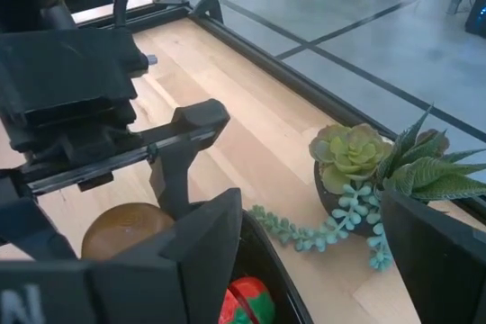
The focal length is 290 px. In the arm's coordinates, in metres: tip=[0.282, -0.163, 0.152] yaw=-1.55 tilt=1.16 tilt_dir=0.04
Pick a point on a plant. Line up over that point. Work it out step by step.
Plant: at (374, 175)
Going straight down, the gripper lands at: (306, 317)
Gap right in the picture: about 0.058 m
Gap up in the picture: about 0.093 m
Picture right, in the arm's axes = (cos(yaw), sin(yaw)) = (cos(-1.55), sin(-1.55)) = (0.021, -1.000)
Picture up, in the arm's axes = (-sin(yaw), cos(yaw)) = (1.000, 0.021)
Move = gap right * picture right + gap up * picture up = 0.058 * (0.021, -1.000) + 0.093 * (1.000, 0.021) = (0.094, -0.056) m
Target = tip + move = (0.282, -0.163) + (0.094, -0.056) = (0.376, -0.219) m
Distance to move = sqrt(0.094^2 + (-0.056)^2) = 0.109 m
Already lined up (within 0.02 m)? 0.109 >= 0.02, so no
